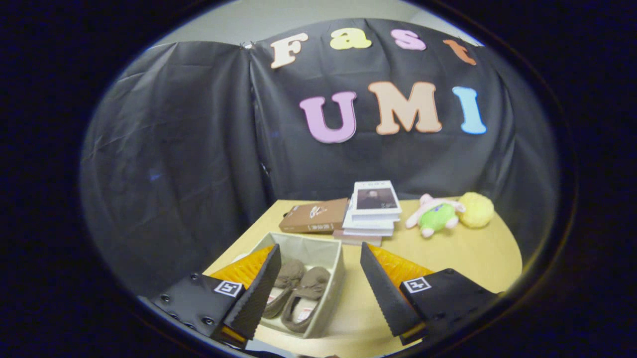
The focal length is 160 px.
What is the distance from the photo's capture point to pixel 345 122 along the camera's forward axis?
0.845 meters

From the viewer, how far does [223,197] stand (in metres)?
0.760

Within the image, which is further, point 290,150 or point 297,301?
point 290,150

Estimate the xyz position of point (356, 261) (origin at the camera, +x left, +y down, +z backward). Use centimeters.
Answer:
(-10.6, 27.8, -45.7)

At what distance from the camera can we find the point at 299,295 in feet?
1.069

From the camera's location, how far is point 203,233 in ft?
2.044

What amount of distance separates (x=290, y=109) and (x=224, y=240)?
0.972 metres

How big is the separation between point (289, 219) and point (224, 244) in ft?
1.517

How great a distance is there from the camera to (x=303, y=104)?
2.847 feet

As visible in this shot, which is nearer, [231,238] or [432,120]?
[432,120]

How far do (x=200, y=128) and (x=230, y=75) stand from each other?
0.476m

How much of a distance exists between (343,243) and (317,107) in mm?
825

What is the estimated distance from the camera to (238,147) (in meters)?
0.850

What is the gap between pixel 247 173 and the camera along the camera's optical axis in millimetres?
924

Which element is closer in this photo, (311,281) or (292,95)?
(311,281)

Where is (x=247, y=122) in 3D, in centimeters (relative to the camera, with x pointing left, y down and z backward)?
(47.1, -45.1, -86.9)

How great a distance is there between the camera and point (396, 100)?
27.15 inches

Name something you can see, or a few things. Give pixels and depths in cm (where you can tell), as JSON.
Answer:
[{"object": "round yellow wooden table", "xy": [463, 259]}, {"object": "brown book", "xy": [314, 217], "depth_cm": 63.6}, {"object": "yellow fluffy ball", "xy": [476, 209]}, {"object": "pink-green plush toy", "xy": [435, 214], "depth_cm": 46.5}, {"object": "open grey fabric storage box", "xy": [332, 278]}]
